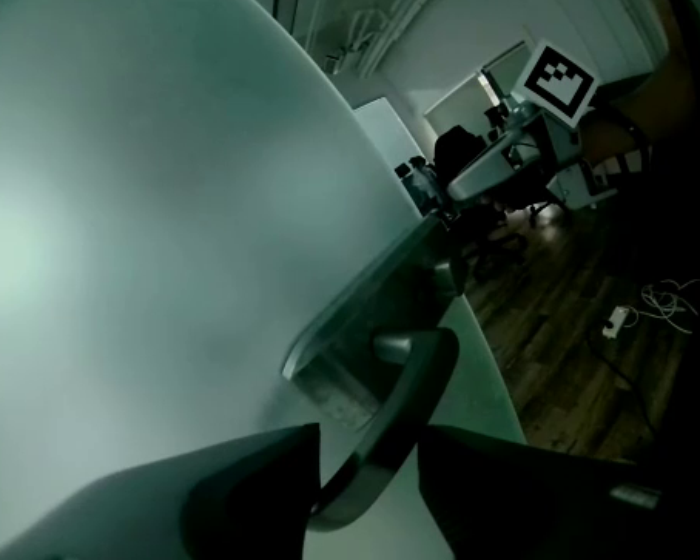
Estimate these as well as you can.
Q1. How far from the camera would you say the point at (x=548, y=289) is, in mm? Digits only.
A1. 1214

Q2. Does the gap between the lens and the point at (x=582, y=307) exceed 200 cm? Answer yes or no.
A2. no

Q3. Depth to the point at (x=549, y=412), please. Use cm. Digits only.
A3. 69.0

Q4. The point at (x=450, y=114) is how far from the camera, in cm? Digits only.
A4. 300.4

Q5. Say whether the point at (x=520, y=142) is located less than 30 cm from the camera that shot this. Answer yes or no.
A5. yes

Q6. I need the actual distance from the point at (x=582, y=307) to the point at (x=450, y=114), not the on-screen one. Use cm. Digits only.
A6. 336.1

